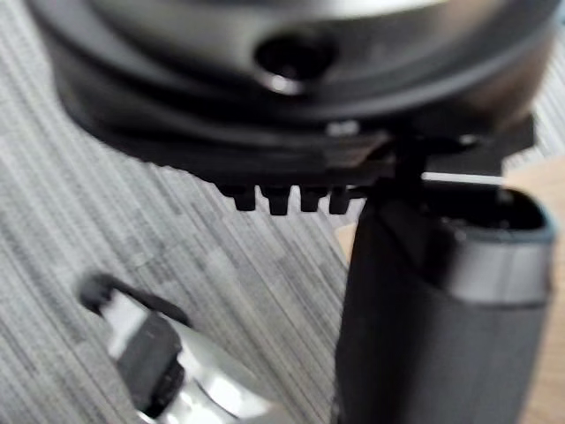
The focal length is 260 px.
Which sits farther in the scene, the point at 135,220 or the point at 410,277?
the point at 135,220

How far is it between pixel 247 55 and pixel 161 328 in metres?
0.173

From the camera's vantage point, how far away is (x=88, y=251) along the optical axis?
18.32 inches

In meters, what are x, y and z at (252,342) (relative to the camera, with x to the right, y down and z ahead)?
(-0.088, 0.232, 0.546)

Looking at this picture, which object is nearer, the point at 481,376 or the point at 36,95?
the point at 481,376

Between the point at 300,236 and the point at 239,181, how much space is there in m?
0.555

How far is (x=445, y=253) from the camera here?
1.59 inches

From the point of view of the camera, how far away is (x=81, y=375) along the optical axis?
1.417 feet

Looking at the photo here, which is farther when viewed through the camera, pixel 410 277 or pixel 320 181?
pixel 320 181

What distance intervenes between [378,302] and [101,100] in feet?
0.230

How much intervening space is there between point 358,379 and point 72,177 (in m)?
0.600

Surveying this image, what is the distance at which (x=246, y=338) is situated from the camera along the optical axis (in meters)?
0.543

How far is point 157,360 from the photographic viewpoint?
0.159 meters

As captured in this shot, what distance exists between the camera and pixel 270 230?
60.8 centimetres

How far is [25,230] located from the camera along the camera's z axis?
43.6cm

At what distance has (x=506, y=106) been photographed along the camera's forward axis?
0.162ft

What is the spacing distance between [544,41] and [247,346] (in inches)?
23.02

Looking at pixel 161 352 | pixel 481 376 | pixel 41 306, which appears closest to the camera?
pixel 481 376

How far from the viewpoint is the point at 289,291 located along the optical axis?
0.599 metres

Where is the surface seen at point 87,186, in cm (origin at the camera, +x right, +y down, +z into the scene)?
(-37.8, -7.9, 48.1)

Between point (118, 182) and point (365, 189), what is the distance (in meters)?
0.562

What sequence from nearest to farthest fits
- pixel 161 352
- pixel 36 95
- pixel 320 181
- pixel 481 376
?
1. pixel 481 376
2. pixel 320 181
3. pixel 161 352
4. pixel 36 95

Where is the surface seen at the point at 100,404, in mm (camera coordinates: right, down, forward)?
(-321, 286, 434)
